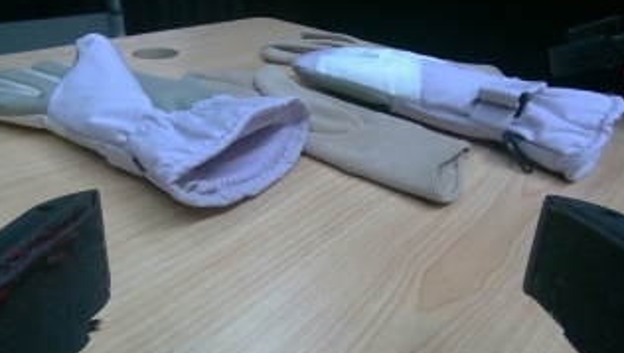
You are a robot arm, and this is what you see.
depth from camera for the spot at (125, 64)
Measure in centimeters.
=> roughly 28.4 cm
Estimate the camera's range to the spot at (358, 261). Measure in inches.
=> roughly 7.9 in
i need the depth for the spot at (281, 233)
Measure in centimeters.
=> roughly 21.2 cm
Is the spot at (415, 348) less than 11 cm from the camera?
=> no
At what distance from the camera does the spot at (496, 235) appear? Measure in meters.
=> roughly 0.228 m
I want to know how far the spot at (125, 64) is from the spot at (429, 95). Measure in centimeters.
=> roughly 21.6 cm
